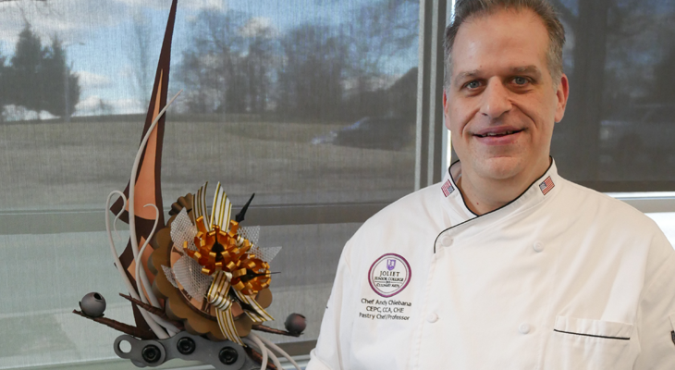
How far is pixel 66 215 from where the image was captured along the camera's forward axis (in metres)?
1.46

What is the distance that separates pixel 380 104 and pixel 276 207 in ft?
1.50

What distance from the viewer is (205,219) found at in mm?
1131

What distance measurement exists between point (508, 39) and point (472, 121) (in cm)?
15

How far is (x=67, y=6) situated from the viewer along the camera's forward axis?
1.41m

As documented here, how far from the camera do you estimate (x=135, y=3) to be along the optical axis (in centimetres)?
146

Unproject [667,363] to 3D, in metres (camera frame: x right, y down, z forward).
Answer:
(0.55, 0.30, 0.93)

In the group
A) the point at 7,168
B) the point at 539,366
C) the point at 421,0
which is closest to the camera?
the point at 539,366

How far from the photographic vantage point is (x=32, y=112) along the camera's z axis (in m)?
1.40

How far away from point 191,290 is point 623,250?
0.79m

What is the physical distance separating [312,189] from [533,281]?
0.83 m

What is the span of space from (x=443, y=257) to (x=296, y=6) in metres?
0.92

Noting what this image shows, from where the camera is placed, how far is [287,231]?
1681 millimetres

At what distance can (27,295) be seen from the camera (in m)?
1.44

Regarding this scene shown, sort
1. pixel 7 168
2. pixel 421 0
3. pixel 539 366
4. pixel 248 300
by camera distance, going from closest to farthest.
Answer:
pixel 539 366
pixel 248 300
pixel 7 168
pixel 421 0

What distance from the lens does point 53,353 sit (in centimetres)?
147

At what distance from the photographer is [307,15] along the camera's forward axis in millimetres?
1628

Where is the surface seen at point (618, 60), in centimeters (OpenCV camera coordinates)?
(104, -46, 206)

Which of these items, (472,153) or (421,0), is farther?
(421,0)

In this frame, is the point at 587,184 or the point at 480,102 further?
the point at 587,184

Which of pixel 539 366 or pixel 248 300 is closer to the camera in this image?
pixel 539 366

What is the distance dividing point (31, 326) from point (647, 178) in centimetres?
217

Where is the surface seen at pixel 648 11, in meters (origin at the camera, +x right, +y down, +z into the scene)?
(1.18, -0.66, 2.11)
